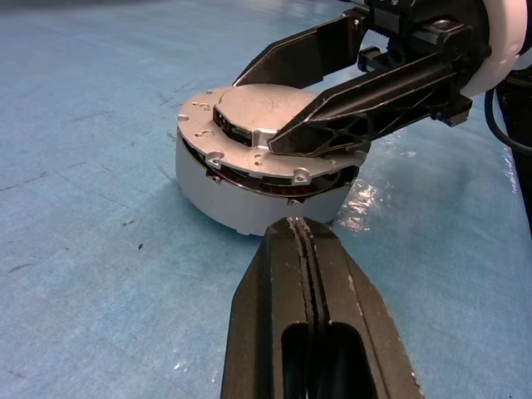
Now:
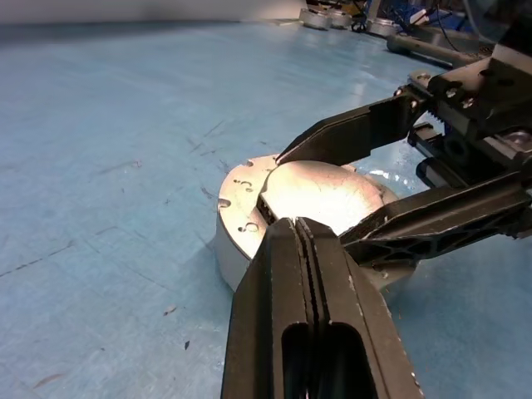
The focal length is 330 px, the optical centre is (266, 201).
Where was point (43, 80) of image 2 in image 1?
[20, 44]
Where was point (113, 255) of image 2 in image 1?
[81, 183]
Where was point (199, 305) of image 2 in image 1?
[155, 219]
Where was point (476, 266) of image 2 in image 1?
[415, 195]
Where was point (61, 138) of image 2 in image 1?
[36, 93]
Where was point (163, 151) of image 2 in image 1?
[133, 104]
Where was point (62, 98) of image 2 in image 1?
[38, 60]
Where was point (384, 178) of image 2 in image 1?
hidden
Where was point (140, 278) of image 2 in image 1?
[103, 200]
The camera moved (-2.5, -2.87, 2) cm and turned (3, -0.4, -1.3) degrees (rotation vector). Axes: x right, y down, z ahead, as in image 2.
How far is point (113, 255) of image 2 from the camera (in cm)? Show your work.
Same point in image 1: (81, 183)
Lens distortion: small
With the camera's turn undone = (81, 183) rotated by (-3, 0.4, 1.3) degrees = (85, 196)
Shift in y = 196 - 255 = -59 px
Pixels from centre = 196 - 201 = -5 px
Depth = (focal length * move down - pixels from centre * move ahead) / shift = (330 * (-2.87) - (-5) * 2) / (-59) = (-947.1 - (-10)) / (-59) = -937.1 / (-59) = 15.9 cm
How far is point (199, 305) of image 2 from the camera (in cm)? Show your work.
Same point in image 1: (155, 219)
Lens distortion: small
With the camera's turn undone = (155, 219) rotated by (-3, 0.4, 1.3) degrees = (157, 234)
Shift in y = 234 - 305 = -71 px
Pixels from centre = 234 - 201 = 33 px
Depth = (focal length * move down - pixels from centre * move ahead) / shift = (330 * (-2.87) - 33 * 2) / (-71) = (-947.1 - 66) / (-71) = -1013.1 / (-71) = 14.3 cm
